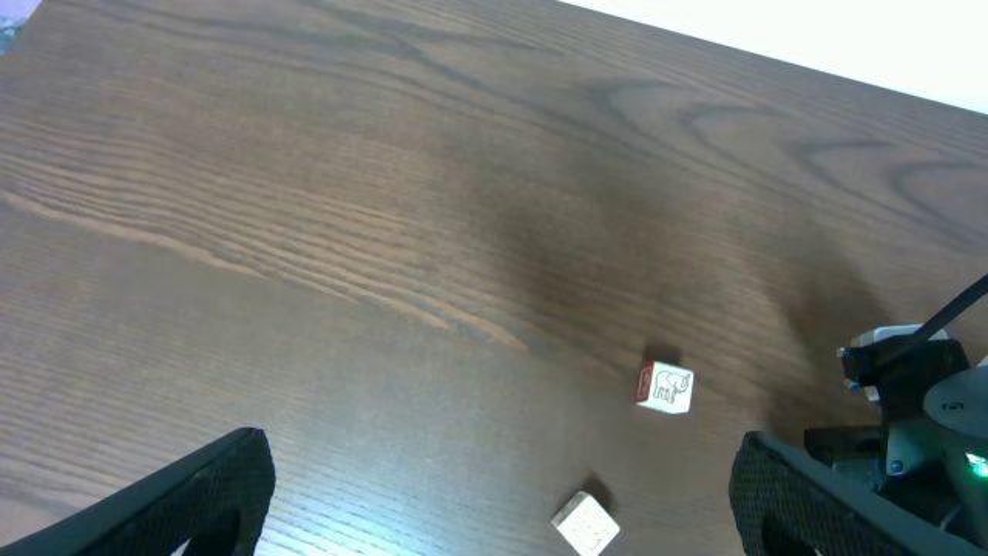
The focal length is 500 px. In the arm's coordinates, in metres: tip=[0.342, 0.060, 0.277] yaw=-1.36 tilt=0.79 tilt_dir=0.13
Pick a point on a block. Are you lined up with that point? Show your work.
Block: at (664, 396)
Spot straight below the gripper: (460, 453)
Offset right in the image: about 0.144 m
Offset up in the image: about 0.041 m
Image right, in the arm's axes = (cos(yaw), sin(yaw)) = (cos(-1.36), sin(-1.36)) = (0.209, -0.978)
Image up, in the arm's axes = (-sin(yaw), cos(yaw)) = (0.978, 0.209)
Move = offset right * image right + offset up * image up = 0.144 * (0.209, -0.978) + 0.041 * (0.978, 0.209) = (0.070, -0.132) m
Goal = tip + move = (0.342, 0.060) + (0.070, -0.132) = (0.412, -0.072) m
Length of the move = sqrt(0.070^2 + (-0.132)^2) = 0.149 m
Lined up (within 0.02 m)? 0.149 >= 0.02, so no
